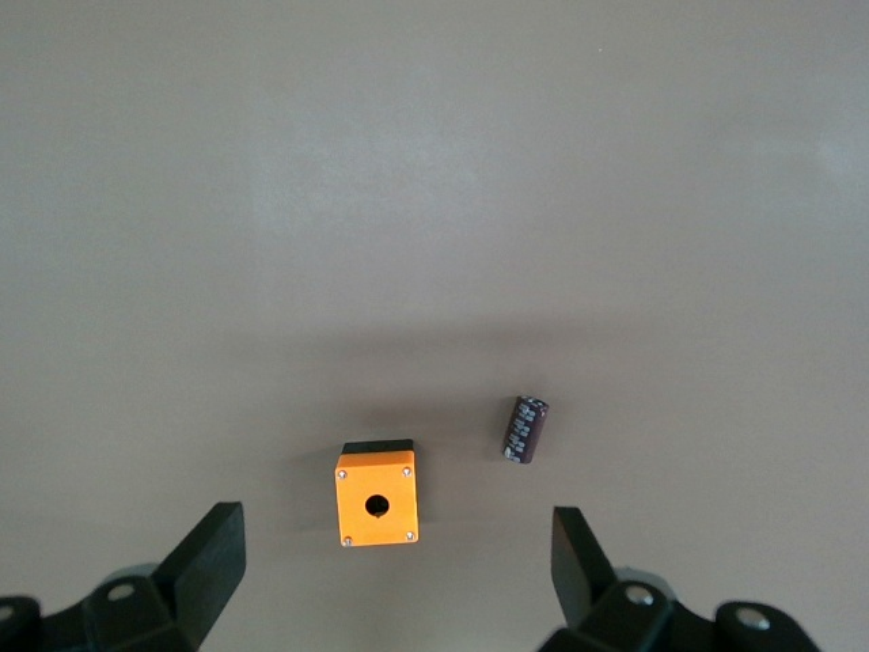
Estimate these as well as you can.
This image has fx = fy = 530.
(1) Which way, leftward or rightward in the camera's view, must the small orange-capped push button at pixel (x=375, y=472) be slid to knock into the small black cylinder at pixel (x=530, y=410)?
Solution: rightward
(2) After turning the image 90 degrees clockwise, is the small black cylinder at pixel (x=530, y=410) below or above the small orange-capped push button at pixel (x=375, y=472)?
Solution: below
